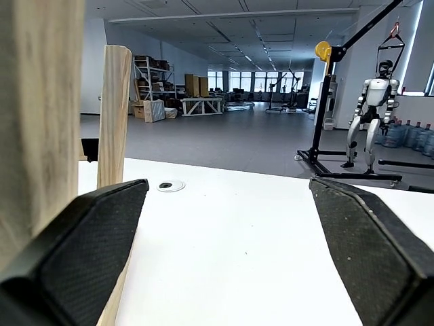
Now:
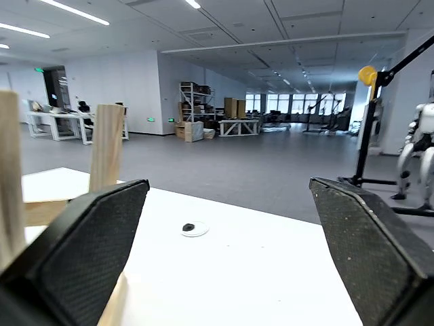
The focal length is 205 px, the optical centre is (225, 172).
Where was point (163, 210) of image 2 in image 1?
[137, 174]
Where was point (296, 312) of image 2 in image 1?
[268, 234]
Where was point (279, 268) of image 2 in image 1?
[253, 207]
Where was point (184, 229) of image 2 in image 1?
[161, 186]
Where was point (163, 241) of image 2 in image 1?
hidden
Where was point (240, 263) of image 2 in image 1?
[218, 208]
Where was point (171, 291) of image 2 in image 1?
[158, 232]
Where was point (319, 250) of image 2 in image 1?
[284, 193]
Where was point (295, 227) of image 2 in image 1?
[264, 179]
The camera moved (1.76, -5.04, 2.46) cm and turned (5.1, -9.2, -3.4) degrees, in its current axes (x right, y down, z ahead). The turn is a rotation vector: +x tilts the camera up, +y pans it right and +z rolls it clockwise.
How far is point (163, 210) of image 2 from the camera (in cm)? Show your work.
Same point in image 1: (137, 174)
Lens distortion: small
With the camera's turn undone = (137, 174) rotated by (-5.1, 9.2, 3.4) degrees = (173, 188)
Shift in y = 188 - 210 = -22 px
Pixels from centre = 188 - 172 = 16 px
Depth = (focal length · move down - pixels from centre · move ahead) / shift = (205 · (-5.04) - 16 · 2.46) / (-22) = (-1033.2 - 39.36) / (-22) = -1072.56 / (-22) = 48.8 cm
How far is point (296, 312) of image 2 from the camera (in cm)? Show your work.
Same point in image 1: (268, 234)
Lens distortion: small
With the camera's turn undone = (268, 234) rotated by (-5.1, 9.2, 3.4) degrees = (301, 262)
Shift in y = 262 - 312 = -50 px
Pixels from centre = 262 - 172 = 90 px
Depth = (focal length · move down - pixels from centre · move ahead) / shift = (205 · (-5.04) - 90 · 2.46) / (-50) = (-1033.2 - 221.4) / (-50) = -1254.6 / (-50) = 25.1 cm
